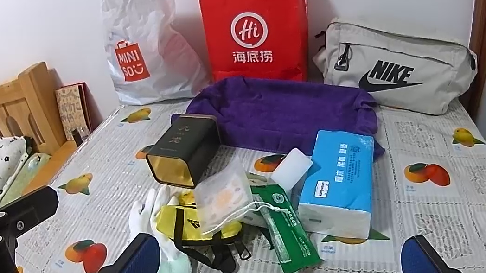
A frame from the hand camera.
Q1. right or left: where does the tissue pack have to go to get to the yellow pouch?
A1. left

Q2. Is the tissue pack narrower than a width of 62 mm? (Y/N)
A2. N

